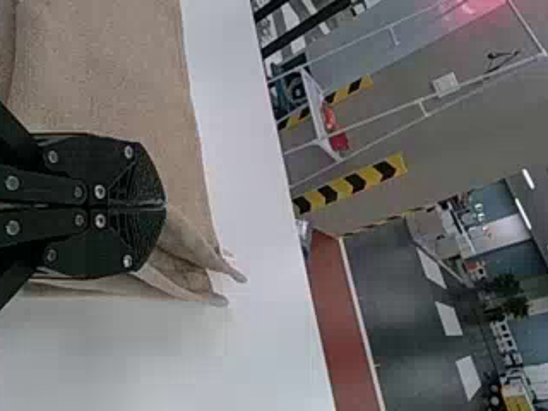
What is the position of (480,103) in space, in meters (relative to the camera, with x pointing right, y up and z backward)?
(1.104, 0.546, -1.931)

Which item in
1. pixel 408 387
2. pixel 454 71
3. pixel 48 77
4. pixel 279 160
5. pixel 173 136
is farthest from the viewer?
pixel 408 387

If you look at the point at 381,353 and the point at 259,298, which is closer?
the point at 259,298

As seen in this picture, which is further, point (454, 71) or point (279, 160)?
point (454, 71)

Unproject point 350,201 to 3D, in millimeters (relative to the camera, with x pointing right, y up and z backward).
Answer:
(501, 28, -2424)

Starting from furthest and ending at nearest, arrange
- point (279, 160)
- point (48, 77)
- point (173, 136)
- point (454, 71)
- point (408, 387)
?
1. point (408, 387)
2. point (454, 71)
3. point (279, 160)
4. point (173, 136)
5. point (48, 77)

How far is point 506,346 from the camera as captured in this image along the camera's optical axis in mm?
12423

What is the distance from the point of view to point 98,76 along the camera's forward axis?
30.5cm

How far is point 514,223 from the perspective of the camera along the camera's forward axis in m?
12.331

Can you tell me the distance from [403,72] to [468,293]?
10278 millimetres

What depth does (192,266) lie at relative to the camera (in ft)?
1.004

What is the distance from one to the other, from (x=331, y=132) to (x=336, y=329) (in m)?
1.407

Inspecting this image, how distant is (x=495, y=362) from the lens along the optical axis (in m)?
10.266

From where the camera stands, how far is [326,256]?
2931mm

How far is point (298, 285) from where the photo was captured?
480mm

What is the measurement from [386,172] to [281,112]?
96.2 cm

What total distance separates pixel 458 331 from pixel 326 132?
6334 millimetres

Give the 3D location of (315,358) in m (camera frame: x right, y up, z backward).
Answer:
(0.051, -0.185, -0.446)

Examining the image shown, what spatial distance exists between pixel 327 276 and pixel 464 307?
26.020ft

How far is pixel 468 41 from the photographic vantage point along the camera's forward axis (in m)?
2.082

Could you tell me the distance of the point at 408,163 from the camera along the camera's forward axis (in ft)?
6.944

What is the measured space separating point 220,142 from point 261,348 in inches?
9.54

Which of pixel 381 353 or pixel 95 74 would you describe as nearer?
pixel 95 74
